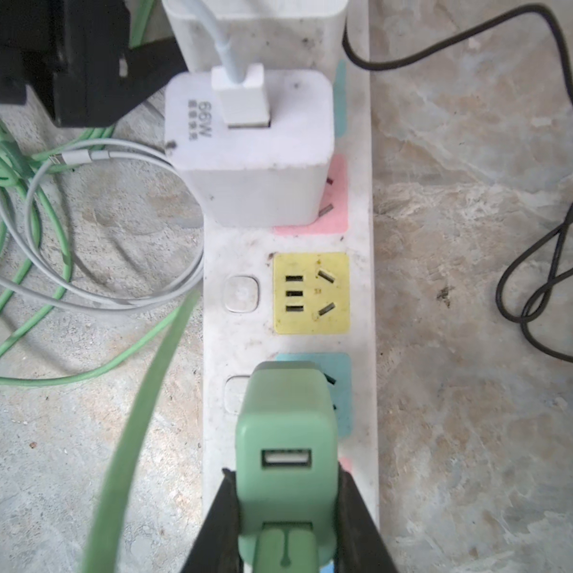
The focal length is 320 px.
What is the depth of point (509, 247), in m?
0.171
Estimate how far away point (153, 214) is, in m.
0.181
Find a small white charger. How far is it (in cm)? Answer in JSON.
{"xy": [251, 172], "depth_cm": 9.6}
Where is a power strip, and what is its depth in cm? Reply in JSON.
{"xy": [258, 305], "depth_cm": 14.5}
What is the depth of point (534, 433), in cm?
16.6
